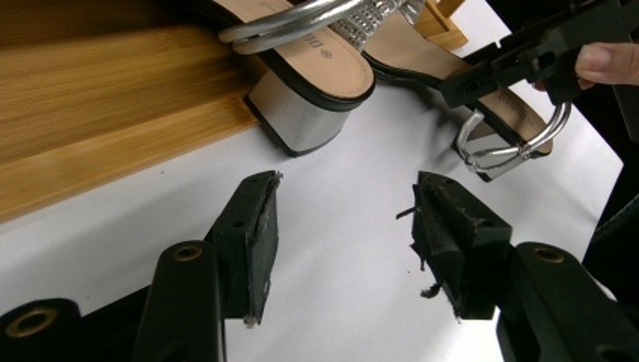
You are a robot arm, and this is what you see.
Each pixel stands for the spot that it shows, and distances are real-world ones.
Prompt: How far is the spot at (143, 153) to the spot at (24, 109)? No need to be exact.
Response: 5 cm

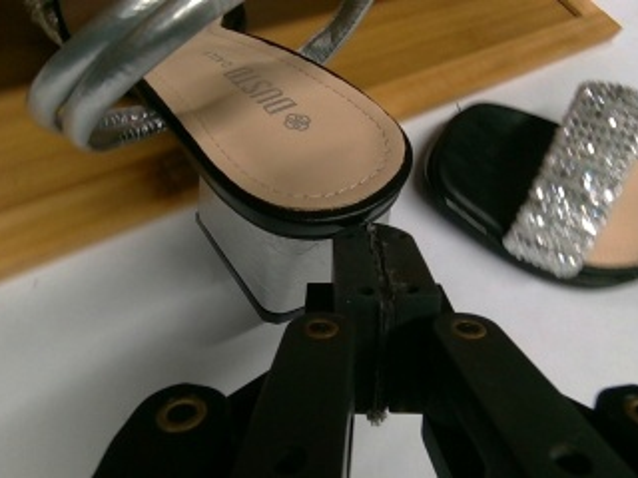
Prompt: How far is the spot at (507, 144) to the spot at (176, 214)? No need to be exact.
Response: 15 cm

